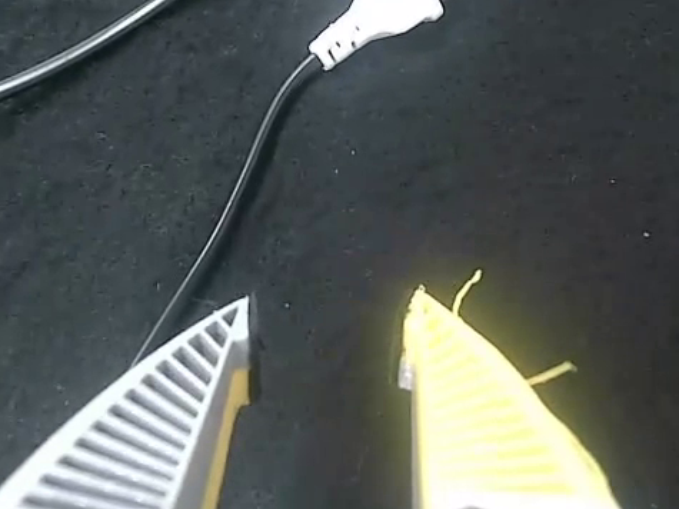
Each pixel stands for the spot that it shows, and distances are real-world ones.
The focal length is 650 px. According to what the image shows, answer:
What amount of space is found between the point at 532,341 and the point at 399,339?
3.3cm

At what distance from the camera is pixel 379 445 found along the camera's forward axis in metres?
0.15

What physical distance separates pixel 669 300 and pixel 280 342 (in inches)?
3.94

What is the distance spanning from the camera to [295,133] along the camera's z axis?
7.06 inches

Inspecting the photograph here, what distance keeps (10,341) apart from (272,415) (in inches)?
2.55

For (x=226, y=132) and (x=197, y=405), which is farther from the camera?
(x=226, y=132)

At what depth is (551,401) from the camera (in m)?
0.16

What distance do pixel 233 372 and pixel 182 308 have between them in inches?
2.05

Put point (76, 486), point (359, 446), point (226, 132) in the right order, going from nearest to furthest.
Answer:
1. point (76, 486)
2. point (359, 446)
3. point (226, 132)

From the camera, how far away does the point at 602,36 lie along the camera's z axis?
0.650 ft

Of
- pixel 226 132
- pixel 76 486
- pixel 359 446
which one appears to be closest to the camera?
pixel 76 486

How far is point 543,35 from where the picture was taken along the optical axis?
0.20 m

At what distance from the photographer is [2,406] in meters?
0.15

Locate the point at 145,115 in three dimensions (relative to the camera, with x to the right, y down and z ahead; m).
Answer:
(-0.054, -0.038, 0.177)

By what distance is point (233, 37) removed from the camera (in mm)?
187

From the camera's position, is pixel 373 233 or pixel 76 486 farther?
pixel 373 233

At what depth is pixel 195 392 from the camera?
0.10 meters

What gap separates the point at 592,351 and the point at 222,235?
97mm

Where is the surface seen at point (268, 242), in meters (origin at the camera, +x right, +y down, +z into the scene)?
(-0.019, -0.003, 0.168)

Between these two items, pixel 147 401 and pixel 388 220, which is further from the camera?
pixel 388 220

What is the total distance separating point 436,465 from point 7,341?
113 millimetres

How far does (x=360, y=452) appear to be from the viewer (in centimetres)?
15.4

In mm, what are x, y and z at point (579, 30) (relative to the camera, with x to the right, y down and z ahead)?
(73, -68, 198)
